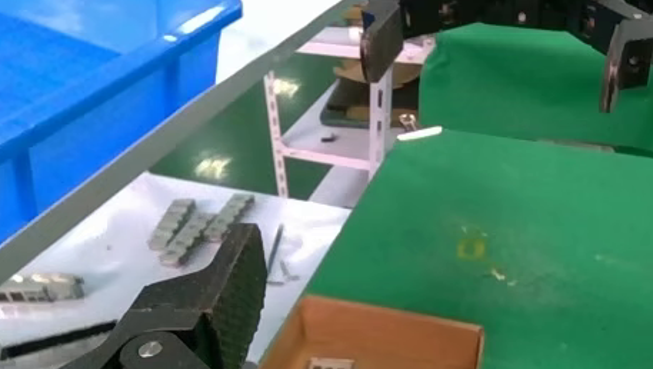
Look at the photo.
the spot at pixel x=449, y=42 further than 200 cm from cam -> no
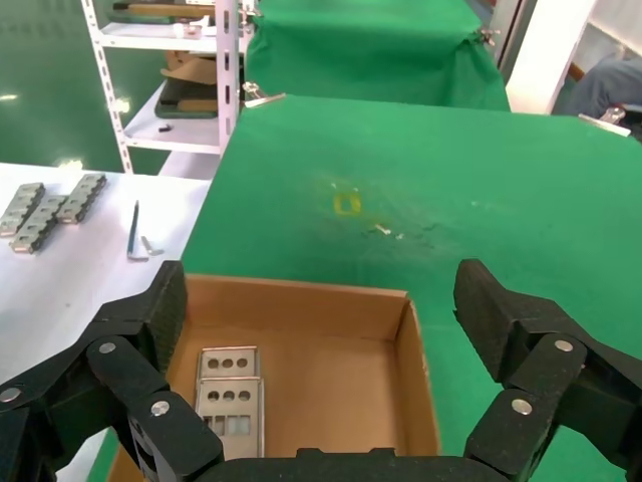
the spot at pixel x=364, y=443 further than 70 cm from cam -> no
